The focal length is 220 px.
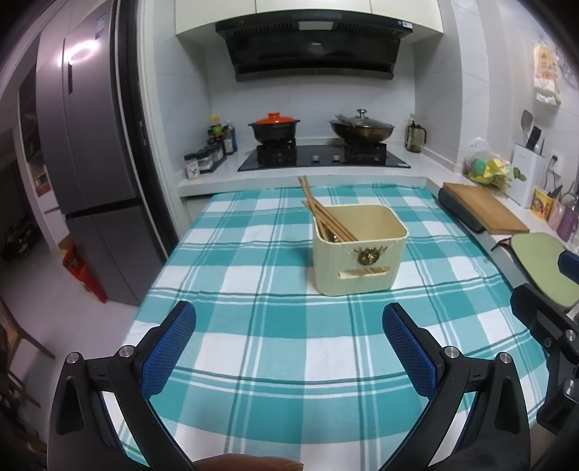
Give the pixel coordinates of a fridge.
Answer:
[90, 163]

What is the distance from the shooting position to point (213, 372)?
0.287 meters

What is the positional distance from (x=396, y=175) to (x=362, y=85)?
2.289 feet

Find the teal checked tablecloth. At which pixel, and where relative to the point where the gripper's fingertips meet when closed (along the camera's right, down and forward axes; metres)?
(253,308), offset (-0.063, 0.091, 0.264)

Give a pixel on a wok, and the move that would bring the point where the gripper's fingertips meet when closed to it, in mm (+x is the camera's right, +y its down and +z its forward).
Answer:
(362,129), offset (319, -509, 707)

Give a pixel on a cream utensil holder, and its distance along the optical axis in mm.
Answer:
[359, 253], 344 mm

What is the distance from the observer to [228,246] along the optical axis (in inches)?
21.91

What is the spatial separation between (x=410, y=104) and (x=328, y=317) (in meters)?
1.366

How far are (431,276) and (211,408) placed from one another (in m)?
0.479

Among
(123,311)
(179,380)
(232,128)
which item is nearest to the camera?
(179,380)

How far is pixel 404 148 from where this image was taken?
3.830 ft

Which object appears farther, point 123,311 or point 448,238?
point 123,311

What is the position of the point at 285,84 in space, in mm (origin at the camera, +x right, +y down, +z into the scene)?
(-13, -886, 1056)

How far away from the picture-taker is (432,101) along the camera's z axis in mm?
838

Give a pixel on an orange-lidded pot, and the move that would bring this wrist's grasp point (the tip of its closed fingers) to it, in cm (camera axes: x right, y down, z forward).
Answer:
[273,126], offset (-6.1, -53.6, 77.3)

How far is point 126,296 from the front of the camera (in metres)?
1.231

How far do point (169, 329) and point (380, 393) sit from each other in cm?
30.3

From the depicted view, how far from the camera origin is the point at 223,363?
11.93 inches

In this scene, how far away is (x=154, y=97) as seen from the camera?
58.7cm

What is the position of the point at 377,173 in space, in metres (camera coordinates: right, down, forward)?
(0.348, -0.258, 0.786)

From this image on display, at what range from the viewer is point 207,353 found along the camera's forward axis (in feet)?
1.037

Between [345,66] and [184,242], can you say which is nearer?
[184,242]
